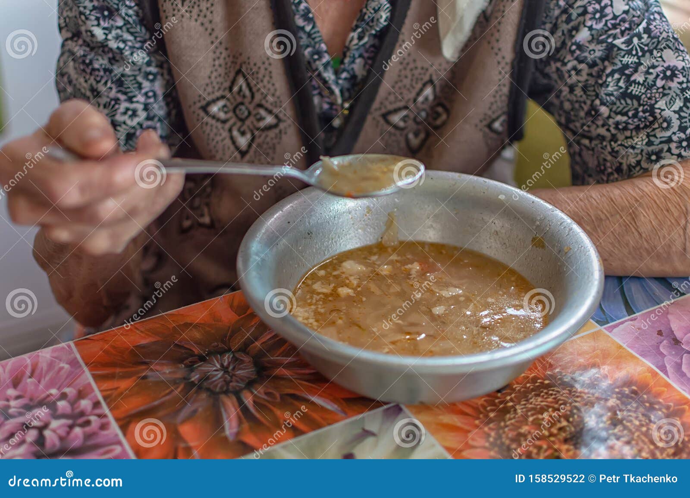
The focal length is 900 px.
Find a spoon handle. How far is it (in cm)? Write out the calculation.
Pixel: (199, 166)
Endpoints: (46, 154), (305, 174)
Apparent size = √((305 - 46)² + (174 - 154)²) = 260 px
True size ≈ 12.7 cm
Depth = focal length · true size / apparent size = 900 · 12.7 / 260 = 44.0 cm
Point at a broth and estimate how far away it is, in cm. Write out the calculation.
Pixel: (417, 300)
Endpoints: (295, 294), (541, 308)
Apparent size = √((541 - 295)² + (308 - 294)²) = 246 px
True size ≈ 13.4 cm
Depth = focal length · true size / apparent size = 900 · 13.4 / 246 = 49.0 cm
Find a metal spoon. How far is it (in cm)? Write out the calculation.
Pixel: (312, 174)
Endpoints: (50, 155), (422, 174)
Apparent size = √((422 - 50)² + (174 - 155)²) = 372 px
True size ≈ 21.5 cm
Depth = focal length · true size / apparent size = 900 · 21.5 / 372 = 52.0 cm
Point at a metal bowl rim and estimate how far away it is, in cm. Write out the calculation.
Pixel: (421, 363)
Endpoints: (245, 294), (598, 302)
Apparent size = √((598 - 245)² + (302 - 294)²) = 353 px
True size ≈ 16.5 cm
Depth = focal length · true size / apparent size = 900 · 16.5 / 353 = 42.1 cm
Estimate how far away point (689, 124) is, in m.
0.580
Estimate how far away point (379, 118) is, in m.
0.615
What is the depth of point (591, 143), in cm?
61.7
